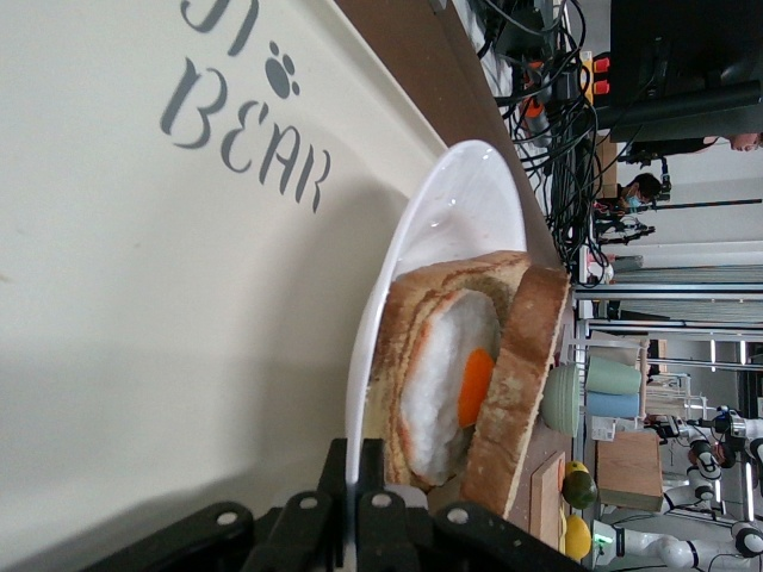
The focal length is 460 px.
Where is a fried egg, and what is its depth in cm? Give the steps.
Position in the image: (448, 375)
Endpoints: (419, 475), (474, 290)
Span in pixels = sqrt((474 - 419)**2 + (475 - 290)**2) = 193 px
Physical span ~ 7.8 cm
Distance = focal length * physical span / span in pixels = 460 * 7.8 / 193 = 18.6 cm
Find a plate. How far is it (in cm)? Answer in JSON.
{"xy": [461, 215], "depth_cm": 22.1}
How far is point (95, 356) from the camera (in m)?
0.113
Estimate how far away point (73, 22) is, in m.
0.109
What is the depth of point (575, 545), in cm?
95.4
